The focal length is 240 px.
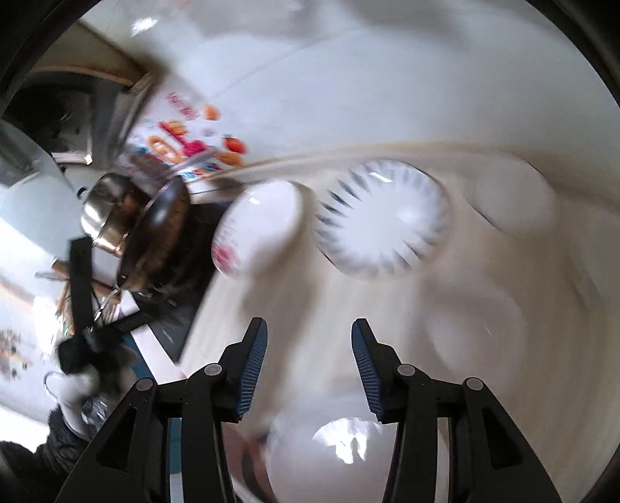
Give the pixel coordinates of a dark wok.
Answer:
(155, 236)

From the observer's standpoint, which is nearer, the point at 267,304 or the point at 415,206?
the point at 415,206

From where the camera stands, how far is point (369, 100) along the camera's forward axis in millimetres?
248

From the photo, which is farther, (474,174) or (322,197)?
(322,197)

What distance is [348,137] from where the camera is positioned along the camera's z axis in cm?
33.0

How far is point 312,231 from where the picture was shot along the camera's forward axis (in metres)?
0.381

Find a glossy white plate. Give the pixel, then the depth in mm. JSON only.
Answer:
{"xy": [341, 457], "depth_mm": 208}

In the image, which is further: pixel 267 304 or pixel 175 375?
pixel 175 375

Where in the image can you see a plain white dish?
(511,197)

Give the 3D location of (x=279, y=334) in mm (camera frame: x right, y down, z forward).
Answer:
(-42, 101, 329)

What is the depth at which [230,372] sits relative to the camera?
74 mm

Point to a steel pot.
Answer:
(104, 209)

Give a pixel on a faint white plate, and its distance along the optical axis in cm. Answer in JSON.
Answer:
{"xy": [476, 333], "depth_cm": 20.0}

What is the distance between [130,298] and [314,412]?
2.756 feet

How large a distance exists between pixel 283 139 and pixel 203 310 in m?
0.363

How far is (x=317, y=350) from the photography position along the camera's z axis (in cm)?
29.0

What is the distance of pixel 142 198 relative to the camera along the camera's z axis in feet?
2.234

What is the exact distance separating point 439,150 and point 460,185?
0.188 feet

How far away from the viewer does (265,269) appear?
399mm

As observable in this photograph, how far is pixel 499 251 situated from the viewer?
21.6 centimetres

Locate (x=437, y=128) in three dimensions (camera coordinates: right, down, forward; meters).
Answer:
(0.166, -0.173, 0.240)

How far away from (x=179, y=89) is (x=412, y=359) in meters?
0.559
